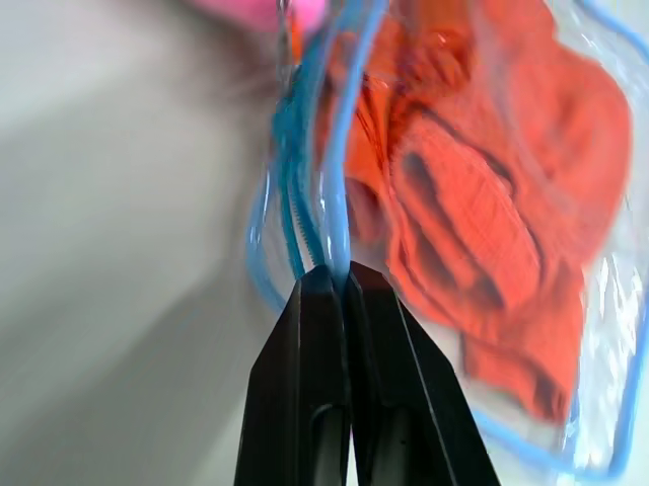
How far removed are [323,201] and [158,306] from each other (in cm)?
6.3

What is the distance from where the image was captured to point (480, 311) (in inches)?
6.16

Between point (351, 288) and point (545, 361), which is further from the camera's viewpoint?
point (545, 361)

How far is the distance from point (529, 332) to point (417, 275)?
0.059 meters

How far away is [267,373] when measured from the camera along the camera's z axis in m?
0.062

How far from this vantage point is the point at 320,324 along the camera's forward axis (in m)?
0.068

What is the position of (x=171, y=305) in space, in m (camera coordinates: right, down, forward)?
(-0.045, 0.019, 0.122)

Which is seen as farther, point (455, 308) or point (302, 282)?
point (455, 308)

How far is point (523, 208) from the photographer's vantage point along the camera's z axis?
0.565 feet

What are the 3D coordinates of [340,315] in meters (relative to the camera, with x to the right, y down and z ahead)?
(0.004, 0.013, 0.071)

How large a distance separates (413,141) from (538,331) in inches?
3.72

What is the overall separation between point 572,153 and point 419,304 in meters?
0.122

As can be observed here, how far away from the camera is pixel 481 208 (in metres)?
0.158

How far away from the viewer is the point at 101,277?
116mm

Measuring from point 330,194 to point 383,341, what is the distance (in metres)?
0.039

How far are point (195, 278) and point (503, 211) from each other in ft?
0.406

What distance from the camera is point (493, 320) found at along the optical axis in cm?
15.8

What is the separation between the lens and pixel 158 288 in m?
0.122

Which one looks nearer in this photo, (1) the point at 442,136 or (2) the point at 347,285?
(2) the point at 347,285

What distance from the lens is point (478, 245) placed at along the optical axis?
0.512 ft

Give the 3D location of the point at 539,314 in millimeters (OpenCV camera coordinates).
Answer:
(93, 30, 166)
